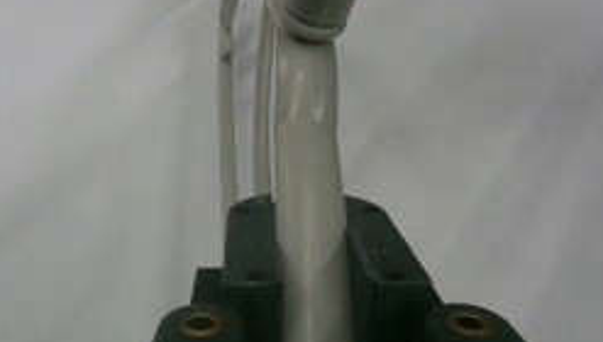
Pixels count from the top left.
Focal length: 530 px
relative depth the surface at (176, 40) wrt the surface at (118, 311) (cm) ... 10
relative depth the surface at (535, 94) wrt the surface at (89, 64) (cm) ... 5
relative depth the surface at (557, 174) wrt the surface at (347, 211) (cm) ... 18
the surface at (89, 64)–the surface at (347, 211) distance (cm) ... 21
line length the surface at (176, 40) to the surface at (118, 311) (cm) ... 16
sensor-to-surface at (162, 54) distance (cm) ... 28
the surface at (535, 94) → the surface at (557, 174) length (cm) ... 6
